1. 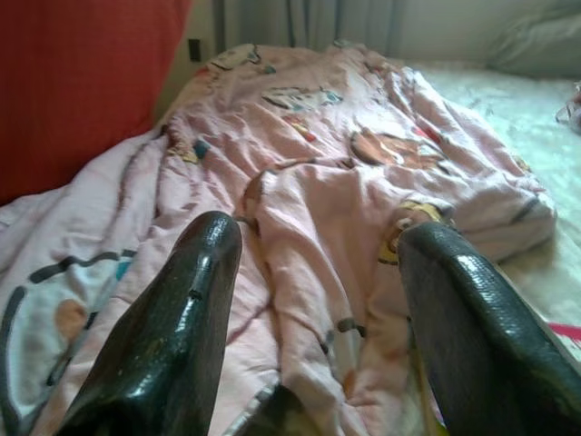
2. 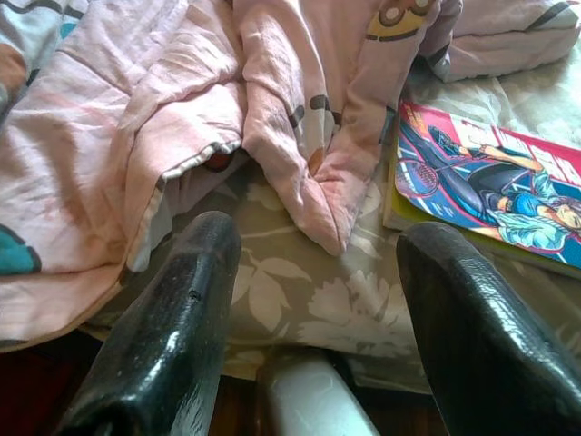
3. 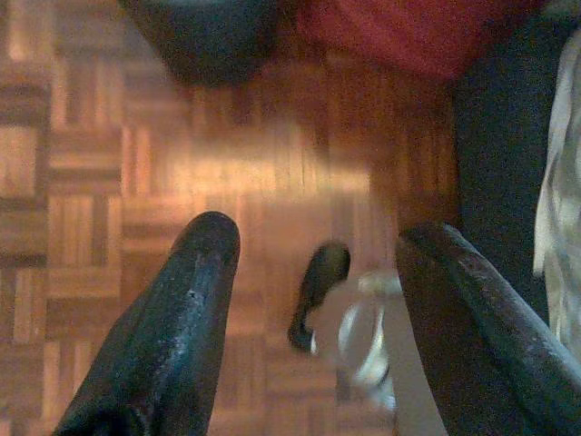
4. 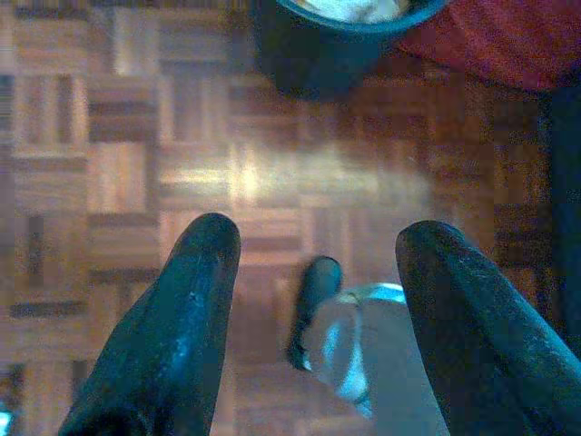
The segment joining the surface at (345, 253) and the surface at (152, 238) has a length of 0.343 meters.
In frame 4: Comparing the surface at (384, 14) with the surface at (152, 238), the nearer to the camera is the surface at (384, 14).
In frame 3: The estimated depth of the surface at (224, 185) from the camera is 0.657 meters.
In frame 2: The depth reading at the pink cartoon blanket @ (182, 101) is 0.255 meters.
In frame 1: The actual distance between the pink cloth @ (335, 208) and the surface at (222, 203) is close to 0.193 meters.
